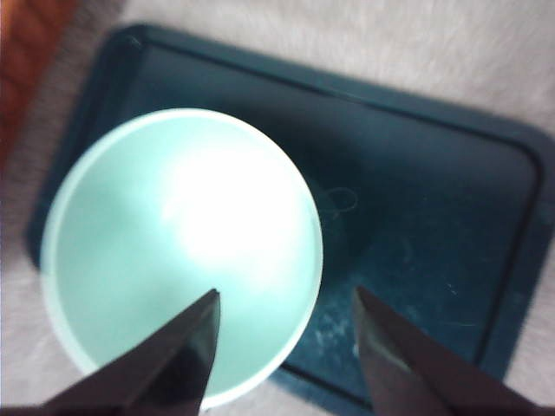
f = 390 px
The fingertips will meet the dark tray at (434, 191) after a gripper-frame move of 7.4 cm to the right, 0.9 cm up and 8.0 cm forward.
The arm's lateral step to align the jaws with the teal bowl at (184, 204) is 5.5 cm to the left.
For the fingertips to be even with the teal bowl at (184, 204), the arm must advance 9.6 cm.
